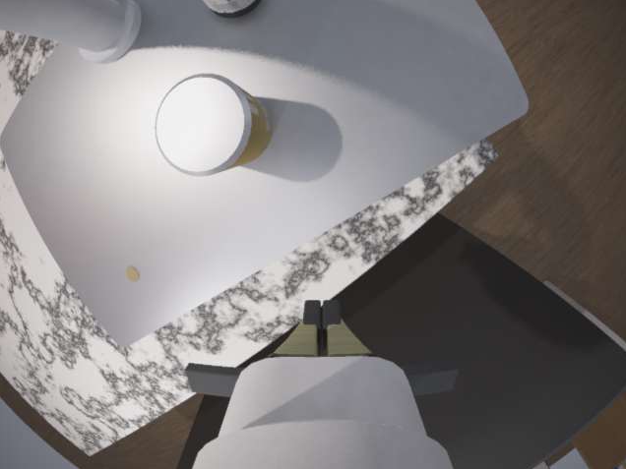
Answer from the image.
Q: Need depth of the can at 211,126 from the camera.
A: ~7.1 inches
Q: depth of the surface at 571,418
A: ~8.8 inches
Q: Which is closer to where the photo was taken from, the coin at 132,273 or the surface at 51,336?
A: The coin at 132,273
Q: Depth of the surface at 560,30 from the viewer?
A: ~30.3 inches
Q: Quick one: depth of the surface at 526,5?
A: ~29.6 inches
